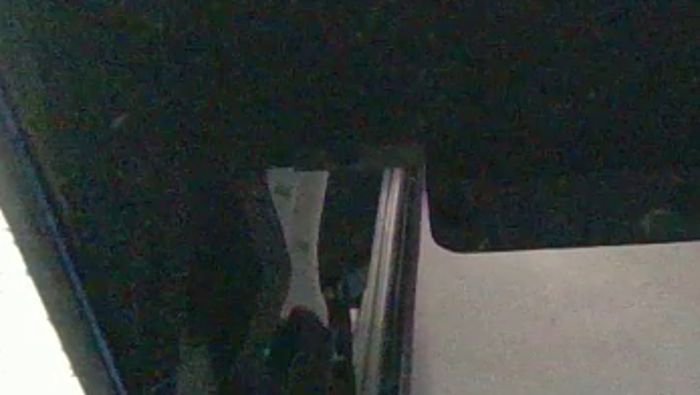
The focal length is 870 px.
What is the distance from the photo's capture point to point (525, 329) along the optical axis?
0.237ft

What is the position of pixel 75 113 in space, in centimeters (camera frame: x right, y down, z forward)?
(-1.8, -0.6, 6.3)

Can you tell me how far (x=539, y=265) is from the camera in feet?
0.22

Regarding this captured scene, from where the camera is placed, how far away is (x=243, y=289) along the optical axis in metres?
0.07

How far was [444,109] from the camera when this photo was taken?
5.9 cm

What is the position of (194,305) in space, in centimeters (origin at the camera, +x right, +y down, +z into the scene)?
(-1.1, 0.8, 7.1)

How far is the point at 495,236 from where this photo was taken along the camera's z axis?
0.06 meters

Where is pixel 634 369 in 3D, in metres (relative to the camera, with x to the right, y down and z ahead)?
(0.025, 0.015, 0.074)

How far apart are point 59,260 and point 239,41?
0.02m

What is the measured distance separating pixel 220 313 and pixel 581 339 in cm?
2.9

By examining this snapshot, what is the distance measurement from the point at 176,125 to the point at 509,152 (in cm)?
2.3

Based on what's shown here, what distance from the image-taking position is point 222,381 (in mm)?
75

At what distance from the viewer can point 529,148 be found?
60mm

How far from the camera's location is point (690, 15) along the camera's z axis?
53 millimetres

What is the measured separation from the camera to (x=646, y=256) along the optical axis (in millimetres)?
64
